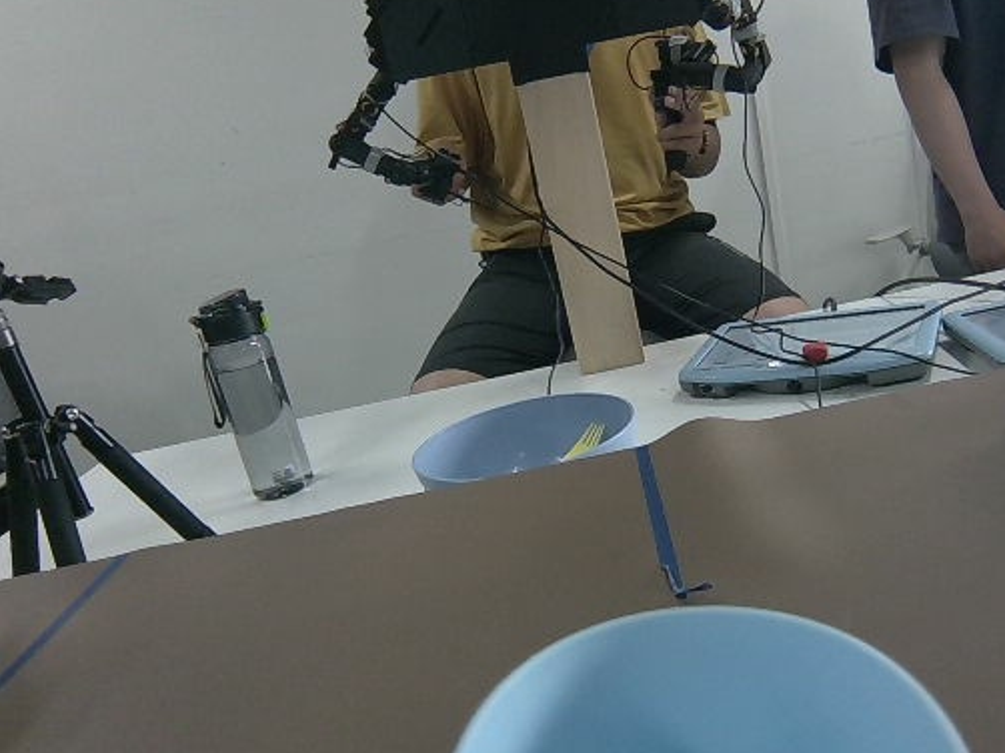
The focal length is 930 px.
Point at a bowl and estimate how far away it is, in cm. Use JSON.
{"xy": [515, 437], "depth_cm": 88.2}
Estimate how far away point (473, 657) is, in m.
0.47
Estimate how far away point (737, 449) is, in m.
0.66
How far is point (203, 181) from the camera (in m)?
2.35
